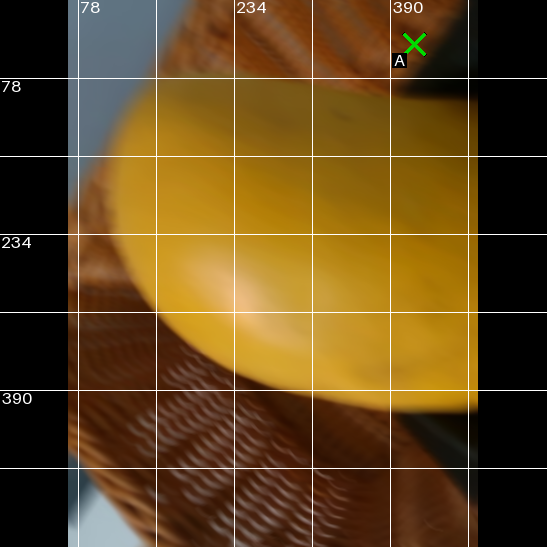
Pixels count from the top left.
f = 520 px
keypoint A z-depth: 10.2 in.
